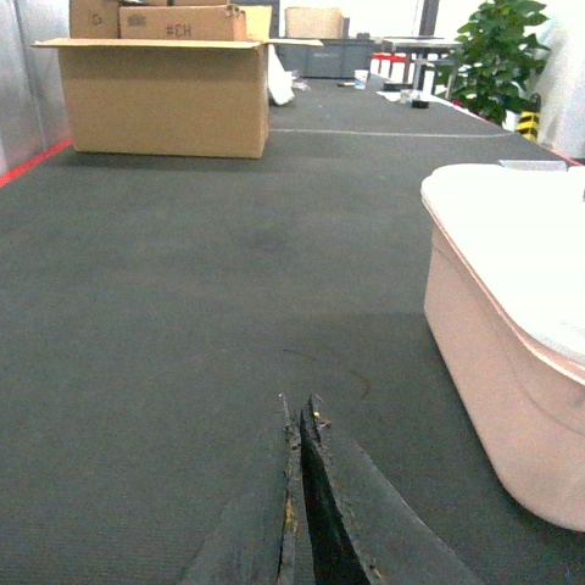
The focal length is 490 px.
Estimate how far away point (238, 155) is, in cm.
118.0
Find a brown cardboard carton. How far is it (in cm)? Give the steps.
Pixel: (190, 23)
Endpoints: (120, 23), (245, 23)
Size in the image = 245 − 120 = 125 px
Real size ≈ 28.1 cm
Depth = focal length × real size / size in the image = 490 × 28.1 / 125 = 110.2 cm
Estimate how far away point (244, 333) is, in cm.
52.2
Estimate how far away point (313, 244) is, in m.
0.735
